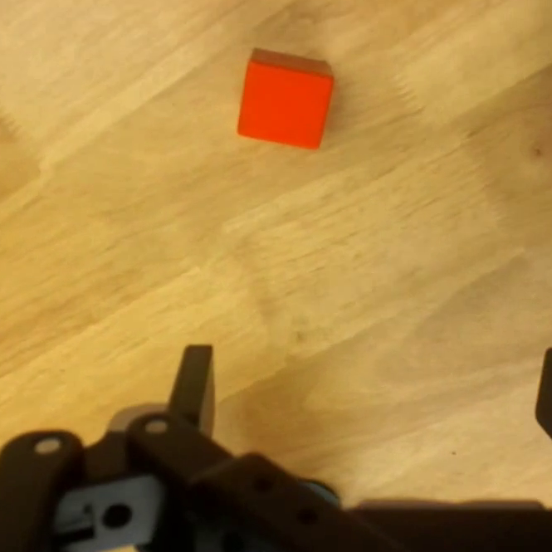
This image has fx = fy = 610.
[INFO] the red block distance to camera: 9 inches
